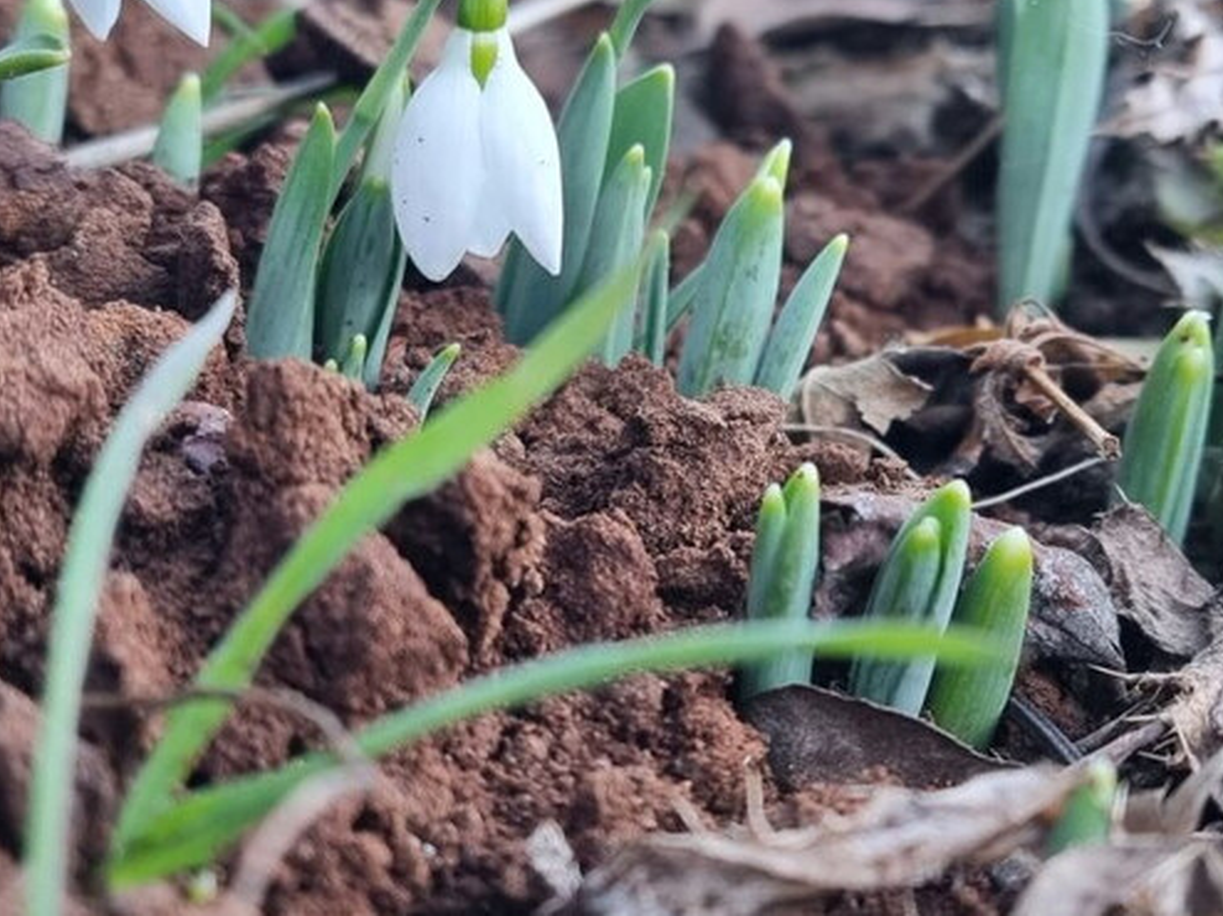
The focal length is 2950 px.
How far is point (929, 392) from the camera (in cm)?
29.2
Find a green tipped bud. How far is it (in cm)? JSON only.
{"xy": [1172, 427], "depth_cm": 25.7}
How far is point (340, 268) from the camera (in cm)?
25.6
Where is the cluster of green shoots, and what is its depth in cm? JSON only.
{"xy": [902, 602], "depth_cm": 23.1}
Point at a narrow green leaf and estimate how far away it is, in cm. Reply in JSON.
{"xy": [496, 694], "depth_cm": 18.8}
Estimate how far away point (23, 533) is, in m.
0.22
